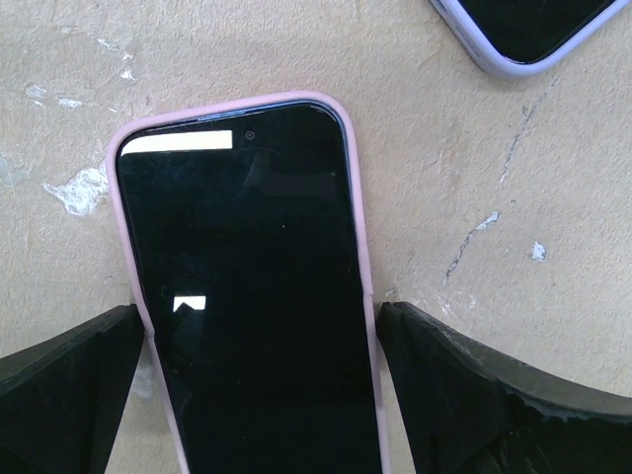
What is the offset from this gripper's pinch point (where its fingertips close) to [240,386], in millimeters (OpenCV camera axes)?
(-8, 26, 0)

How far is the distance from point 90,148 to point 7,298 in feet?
0.205

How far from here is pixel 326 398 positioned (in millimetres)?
151

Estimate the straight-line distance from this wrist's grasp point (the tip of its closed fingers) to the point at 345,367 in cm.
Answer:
3.5

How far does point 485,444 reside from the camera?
0.260 ft

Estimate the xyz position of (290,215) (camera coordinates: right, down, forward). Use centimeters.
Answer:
(-0.8, -0.7, 13.6)

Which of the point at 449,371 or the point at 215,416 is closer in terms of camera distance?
the point at 449,371

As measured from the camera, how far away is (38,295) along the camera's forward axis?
14.2 cm

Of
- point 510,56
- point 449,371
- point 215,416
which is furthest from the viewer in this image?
point 215,416

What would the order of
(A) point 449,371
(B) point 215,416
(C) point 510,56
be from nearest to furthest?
(A) point 449,371
(C) point 510,56
(B) point 215,416

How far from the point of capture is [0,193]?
0.438ft

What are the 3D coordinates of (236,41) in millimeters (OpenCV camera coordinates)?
(-25, -60, 130)

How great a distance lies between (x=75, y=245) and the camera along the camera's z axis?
0.139 metres

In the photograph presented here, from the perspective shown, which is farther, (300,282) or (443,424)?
(300,282)

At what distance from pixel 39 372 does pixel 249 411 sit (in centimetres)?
8.3

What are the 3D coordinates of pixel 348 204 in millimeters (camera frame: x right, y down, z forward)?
(10, -10, 137)

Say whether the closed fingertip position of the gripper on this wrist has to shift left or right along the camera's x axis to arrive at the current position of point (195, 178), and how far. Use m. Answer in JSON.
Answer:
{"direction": "left", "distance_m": 0.020}

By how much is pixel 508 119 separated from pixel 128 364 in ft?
0.478

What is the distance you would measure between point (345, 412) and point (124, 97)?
13.1 cm

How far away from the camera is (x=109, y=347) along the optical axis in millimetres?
116

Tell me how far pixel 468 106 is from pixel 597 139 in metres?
0.045

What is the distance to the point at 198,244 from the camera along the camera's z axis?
0.136 m

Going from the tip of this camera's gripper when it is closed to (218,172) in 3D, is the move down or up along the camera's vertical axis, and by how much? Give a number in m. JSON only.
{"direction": "up", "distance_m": 0.047}

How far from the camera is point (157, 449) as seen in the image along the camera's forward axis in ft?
0.521

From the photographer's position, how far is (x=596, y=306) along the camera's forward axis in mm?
159

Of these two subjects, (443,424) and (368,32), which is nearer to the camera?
(443,424)

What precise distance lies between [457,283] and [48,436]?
129 mm
